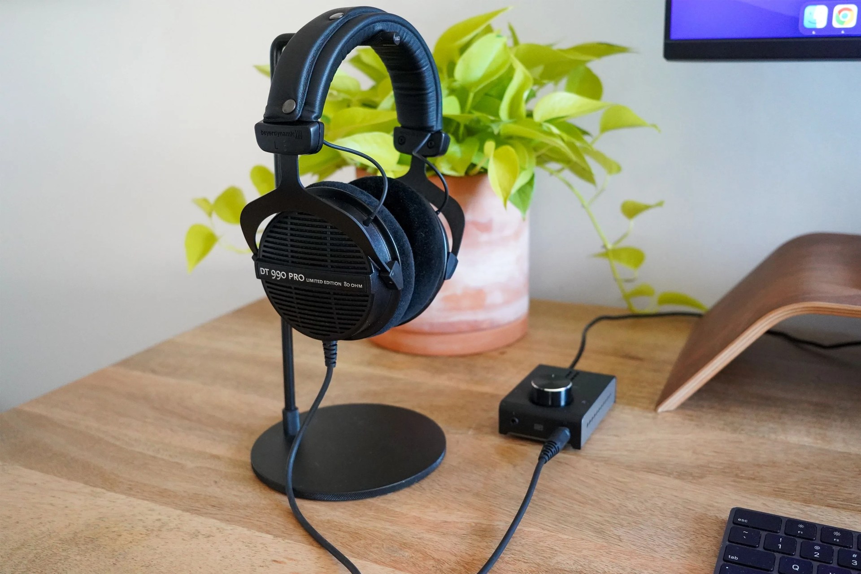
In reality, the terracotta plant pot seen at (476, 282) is 18.1 centimetres wide.
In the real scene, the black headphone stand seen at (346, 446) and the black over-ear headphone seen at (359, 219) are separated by 18.9 centimetres, point to point.
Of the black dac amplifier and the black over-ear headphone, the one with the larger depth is the black dac amplifier.
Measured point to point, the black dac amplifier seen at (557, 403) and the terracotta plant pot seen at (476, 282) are 17.6 centimetres apart.
